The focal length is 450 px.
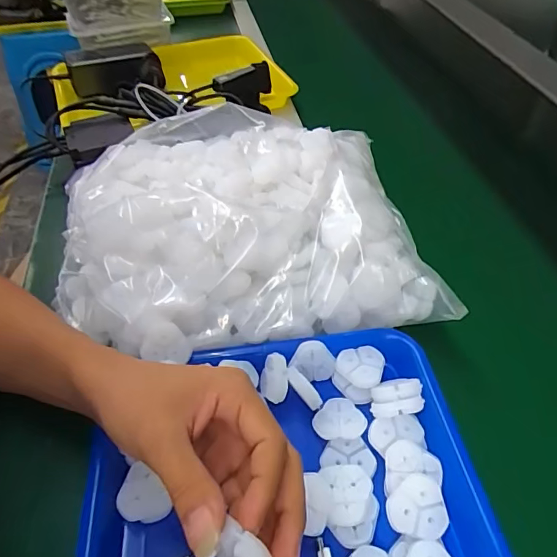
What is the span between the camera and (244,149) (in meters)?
0.416

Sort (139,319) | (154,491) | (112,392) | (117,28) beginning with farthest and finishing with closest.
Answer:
(117,28) > (139,319) > (154,491) > (112,392)

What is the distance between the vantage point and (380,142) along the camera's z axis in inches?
69.67

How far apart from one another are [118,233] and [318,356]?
7.71 inches

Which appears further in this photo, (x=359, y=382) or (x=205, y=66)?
(x=205, y=66)

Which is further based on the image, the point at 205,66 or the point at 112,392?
the point at 205,66

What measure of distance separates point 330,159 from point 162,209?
16.2 centimetres

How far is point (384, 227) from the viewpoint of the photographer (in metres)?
0.404

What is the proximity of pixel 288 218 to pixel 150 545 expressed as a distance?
25.8 centimetres

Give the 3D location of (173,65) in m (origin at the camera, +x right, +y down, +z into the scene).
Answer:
(-0.190, -0.385, 0.821)

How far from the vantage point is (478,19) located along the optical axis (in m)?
1.253

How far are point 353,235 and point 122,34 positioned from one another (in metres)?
0.640

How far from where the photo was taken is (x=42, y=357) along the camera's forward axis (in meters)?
0.292

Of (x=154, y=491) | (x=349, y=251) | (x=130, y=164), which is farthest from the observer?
(x=130, y=164)

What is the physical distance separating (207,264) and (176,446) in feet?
0.528

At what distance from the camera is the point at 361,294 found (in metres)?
0.367

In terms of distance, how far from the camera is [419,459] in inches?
11.70

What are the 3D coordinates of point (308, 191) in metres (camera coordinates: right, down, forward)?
(0.027, -0.078, 0.406)

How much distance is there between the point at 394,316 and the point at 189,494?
0.224m

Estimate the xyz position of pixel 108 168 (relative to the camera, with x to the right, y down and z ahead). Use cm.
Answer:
(-17.8, -11.5, 47.5)

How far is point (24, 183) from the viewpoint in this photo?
1.742 m

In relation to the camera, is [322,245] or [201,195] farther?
[322,245]

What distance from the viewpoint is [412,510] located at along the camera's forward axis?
0.280m
